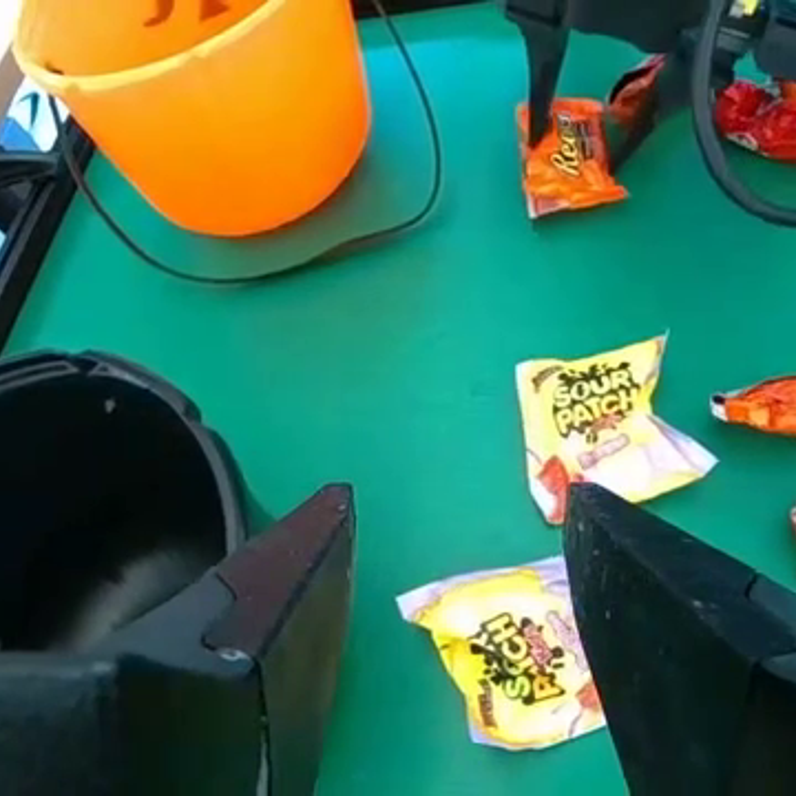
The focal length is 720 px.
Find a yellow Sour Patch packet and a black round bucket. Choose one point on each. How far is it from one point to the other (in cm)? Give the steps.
Yellow Sour Patch packet: at (509, 642), depth ≈ 26.9 cm
Black round bucket: at (1, 531), depth ≈ 28.8 cm
Gap across the image ≈ 20.5 cm
Depth gap = 28.8 - 26.9 = 1.9 cm
Total distance = sqrt(gap across the image^2 + depth gap^2) = sqrt(20.5^2 + 1.9^2) = 20.6 cm
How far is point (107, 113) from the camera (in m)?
0.334
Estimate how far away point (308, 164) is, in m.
0.394
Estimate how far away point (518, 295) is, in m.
0.369
